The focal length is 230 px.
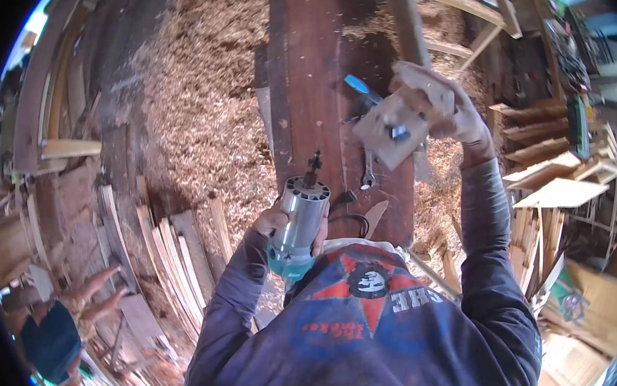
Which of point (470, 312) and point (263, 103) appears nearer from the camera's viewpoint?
point (470, 312)

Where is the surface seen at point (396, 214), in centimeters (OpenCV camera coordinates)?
(26.6, 6.4, 64.4)

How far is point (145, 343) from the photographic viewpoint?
54.97 inches

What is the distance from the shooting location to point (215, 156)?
4.377ft

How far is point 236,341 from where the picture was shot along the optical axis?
9.85 inches

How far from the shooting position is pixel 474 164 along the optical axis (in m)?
0.280

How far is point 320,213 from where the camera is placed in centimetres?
32.8

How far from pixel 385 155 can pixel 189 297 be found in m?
1.680

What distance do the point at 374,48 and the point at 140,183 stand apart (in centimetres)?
173.4

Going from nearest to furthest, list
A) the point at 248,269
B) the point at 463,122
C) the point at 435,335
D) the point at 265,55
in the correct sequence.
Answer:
the point at 435,335
the point at 463,122
the point at 248,269
the point at 265,55

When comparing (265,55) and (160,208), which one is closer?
(265,55)

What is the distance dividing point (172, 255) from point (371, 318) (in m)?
1.506

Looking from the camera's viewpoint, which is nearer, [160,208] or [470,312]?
[470,312]

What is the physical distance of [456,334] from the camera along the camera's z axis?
0.180m

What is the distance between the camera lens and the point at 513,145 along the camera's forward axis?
4.219ft

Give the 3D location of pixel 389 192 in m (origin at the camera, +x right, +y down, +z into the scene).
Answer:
(0.240, -0.001, 0.637)

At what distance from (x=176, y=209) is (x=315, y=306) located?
4.728 feet

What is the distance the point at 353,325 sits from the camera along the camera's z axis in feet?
0.810

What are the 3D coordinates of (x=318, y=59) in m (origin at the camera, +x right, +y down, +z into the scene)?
(0.024, -0.393, 0.577)

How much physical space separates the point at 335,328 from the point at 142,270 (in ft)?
6.690

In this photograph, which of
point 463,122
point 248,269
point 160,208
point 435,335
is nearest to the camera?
point 435,335

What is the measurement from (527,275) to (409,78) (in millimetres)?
2322

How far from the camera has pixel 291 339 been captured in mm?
238
